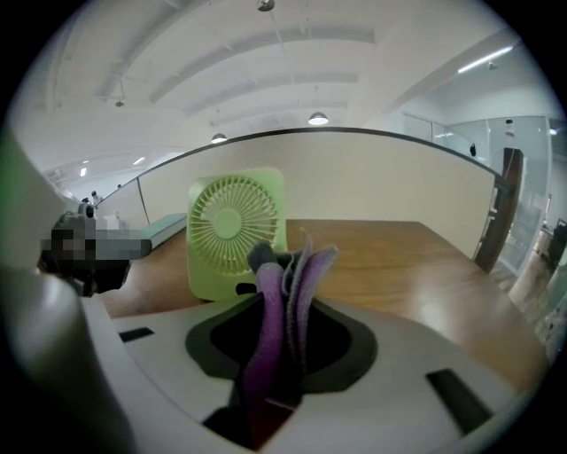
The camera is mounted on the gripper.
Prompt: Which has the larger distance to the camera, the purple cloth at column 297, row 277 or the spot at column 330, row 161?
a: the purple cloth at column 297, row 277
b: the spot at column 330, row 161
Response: b

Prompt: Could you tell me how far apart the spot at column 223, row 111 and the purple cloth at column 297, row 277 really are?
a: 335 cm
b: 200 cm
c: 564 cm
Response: c

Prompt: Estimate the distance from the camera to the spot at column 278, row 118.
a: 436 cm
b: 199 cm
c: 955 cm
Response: a

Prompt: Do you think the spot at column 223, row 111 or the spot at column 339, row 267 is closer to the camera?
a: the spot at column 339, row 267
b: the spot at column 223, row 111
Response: a

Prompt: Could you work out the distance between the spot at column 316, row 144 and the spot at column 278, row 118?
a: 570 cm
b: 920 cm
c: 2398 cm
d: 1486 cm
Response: a

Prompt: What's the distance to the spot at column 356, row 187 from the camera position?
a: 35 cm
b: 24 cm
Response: a

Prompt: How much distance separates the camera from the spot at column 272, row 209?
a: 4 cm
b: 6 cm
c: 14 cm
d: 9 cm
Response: c

